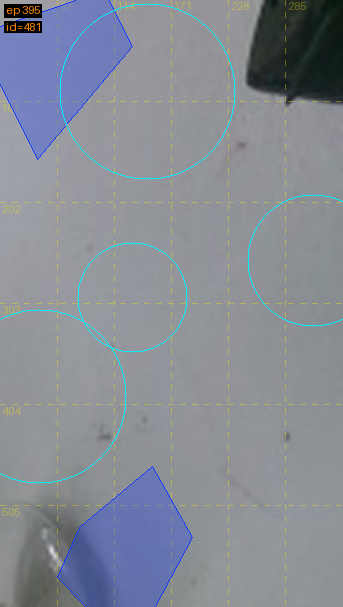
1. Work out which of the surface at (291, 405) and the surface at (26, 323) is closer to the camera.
the surface at (291, 405)
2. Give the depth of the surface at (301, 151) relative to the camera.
about 19.5 centimeters
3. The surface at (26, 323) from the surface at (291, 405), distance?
about 14.8 centimeters
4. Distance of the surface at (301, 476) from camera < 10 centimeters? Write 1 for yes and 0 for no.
0
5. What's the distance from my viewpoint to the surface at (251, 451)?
about 20.0 centimeters
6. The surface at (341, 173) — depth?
about 18.4 centimeters
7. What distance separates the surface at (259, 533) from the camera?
about 19.4 centimeters
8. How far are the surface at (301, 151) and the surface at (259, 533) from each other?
about 9.5 centimeters
